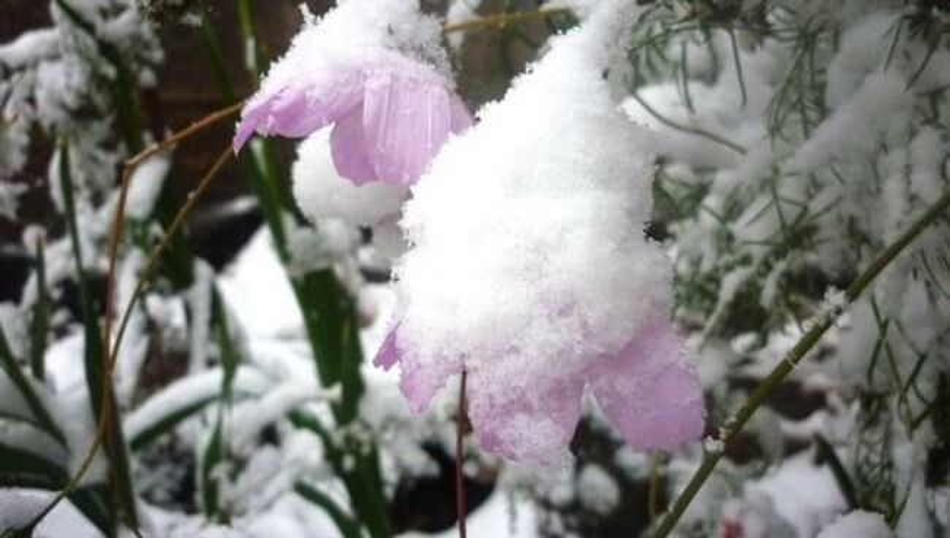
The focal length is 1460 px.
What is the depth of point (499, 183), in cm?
28.0
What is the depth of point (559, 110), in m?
0.289
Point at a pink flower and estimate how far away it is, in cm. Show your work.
Location: (553, 404)
Opposite edges: (407, 398), (702, 395)
Apparent size = √((702 - 407)² + (398 - 395)²) = 295 px
Physical size ≈ 5.5 cm
Depth = focal length · physical size / apparent size = 1460 · 5.5 / 295 = 27.2 cm
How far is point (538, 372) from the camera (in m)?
0.268
